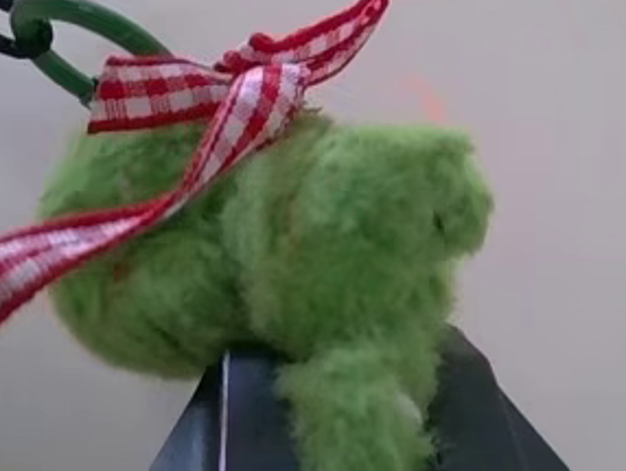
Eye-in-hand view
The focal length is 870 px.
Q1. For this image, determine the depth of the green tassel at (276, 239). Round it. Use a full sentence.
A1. The green tassel at (276, 239) has a depth from the camera of 8 cm.

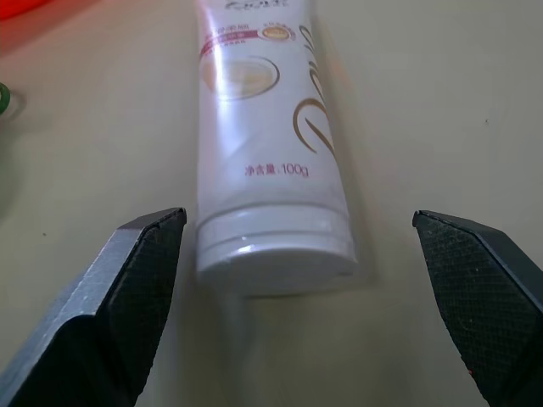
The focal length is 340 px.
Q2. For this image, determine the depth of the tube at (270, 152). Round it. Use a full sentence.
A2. The tube at (270, 152) has a depth from the camera of 9 cm.

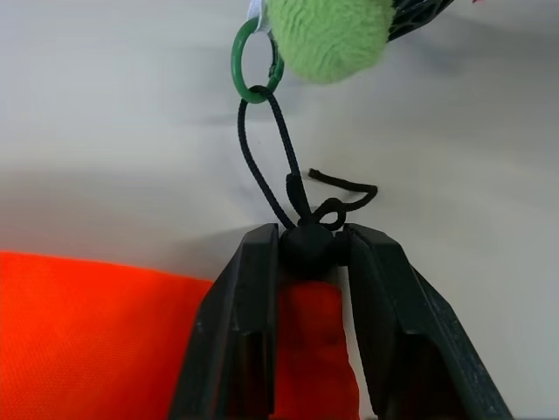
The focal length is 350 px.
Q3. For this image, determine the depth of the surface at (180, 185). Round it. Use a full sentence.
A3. The surface at (180, 185) has a depth from the camera of 11 cm.

